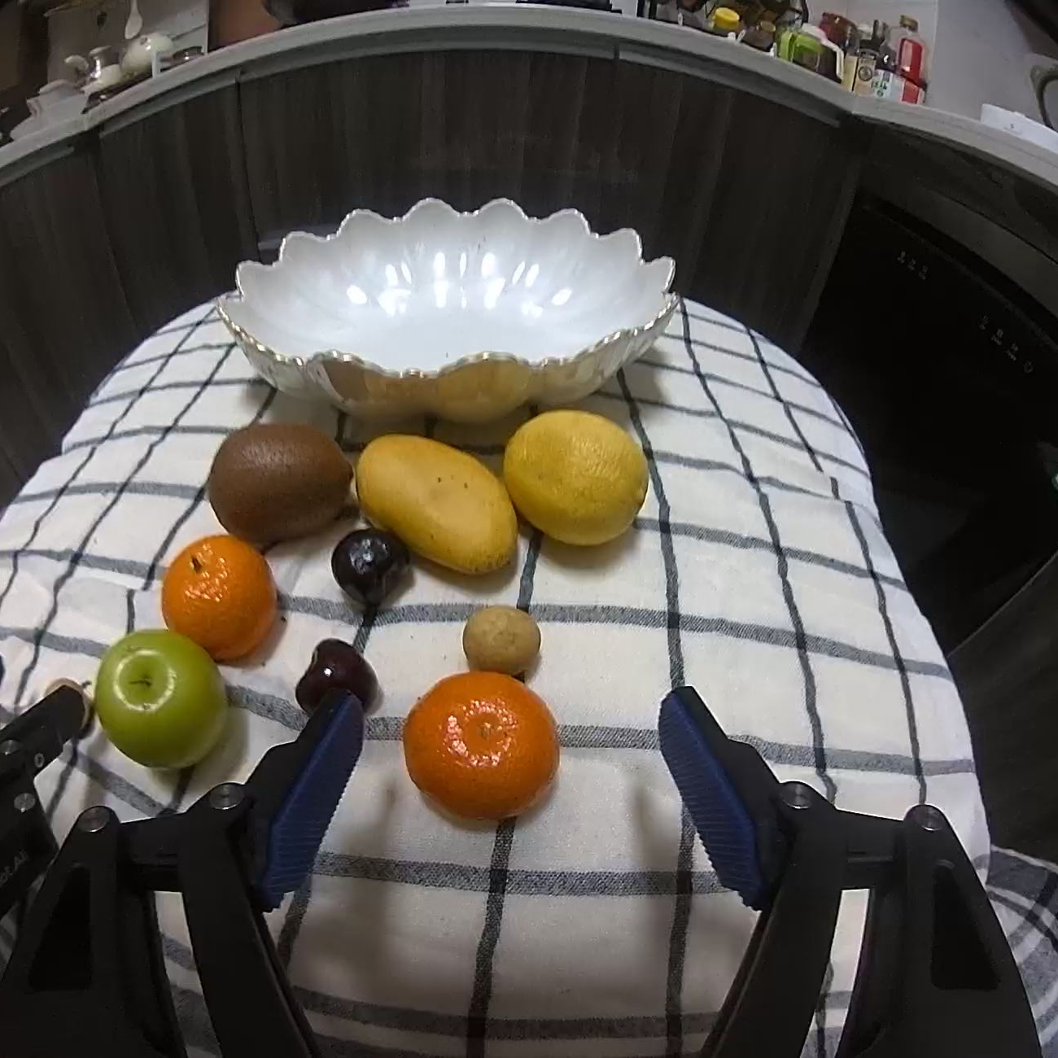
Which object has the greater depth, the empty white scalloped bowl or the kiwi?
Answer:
empty white scalloped bowl
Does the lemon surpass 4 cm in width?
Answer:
Yes
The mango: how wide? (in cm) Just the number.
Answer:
4.6
